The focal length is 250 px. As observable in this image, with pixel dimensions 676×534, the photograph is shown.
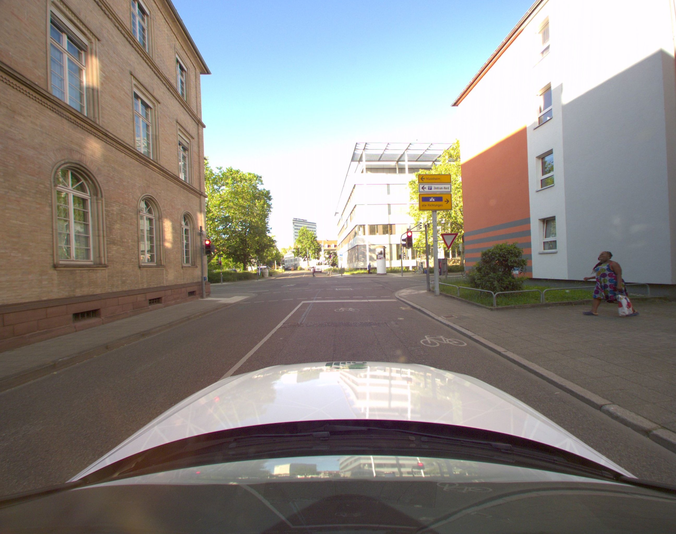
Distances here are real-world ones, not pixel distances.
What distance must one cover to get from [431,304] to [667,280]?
256 inches

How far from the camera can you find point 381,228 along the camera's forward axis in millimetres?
47707

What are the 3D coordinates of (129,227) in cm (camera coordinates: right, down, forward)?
(-758, -134, 898)

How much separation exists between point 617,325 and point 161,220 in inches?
586

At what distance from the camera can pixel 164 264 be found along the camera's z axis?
10.9 meters

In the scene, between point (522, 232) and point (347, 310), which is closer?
point (347, 310)

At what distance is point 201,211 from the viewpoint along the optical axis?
14586mm

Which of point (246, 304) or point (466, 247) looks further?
point (466, 247)

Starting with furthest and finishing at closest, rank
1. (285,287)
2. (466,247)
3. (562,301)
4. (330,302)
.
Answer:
(285,287) → (466,247) → (330,302) → (562,301)

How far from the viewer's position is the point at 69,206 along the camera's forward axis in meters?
7.06

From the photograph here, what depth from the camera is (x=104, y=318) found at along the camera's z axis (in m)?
7.64

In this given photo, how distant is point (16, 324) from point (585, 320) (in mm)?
12556

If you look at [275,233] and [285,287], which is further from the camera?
[275,233]

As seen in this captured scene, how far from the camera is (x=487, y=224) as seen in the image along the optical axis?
14.8m

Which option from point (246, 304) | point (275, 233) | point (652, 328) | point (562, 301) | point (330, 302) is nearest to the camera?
point (652, 328)

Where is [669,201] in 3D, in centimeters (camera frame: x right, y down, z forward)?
(933, -179, 721)

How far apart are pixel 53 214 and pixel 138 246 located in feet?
10.1

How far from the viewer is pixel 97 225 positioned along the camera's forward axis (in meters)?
7.77

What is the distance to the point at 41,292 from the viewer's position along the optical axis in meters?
6.04

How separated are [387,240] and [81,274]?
43711 millimetres

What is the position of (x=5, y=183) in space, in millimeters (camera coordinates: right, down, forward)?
(-7230, -1723, 5418)

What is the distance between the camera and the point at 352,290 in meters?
15.5

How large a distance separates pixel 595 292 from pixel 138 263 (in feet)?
46.3
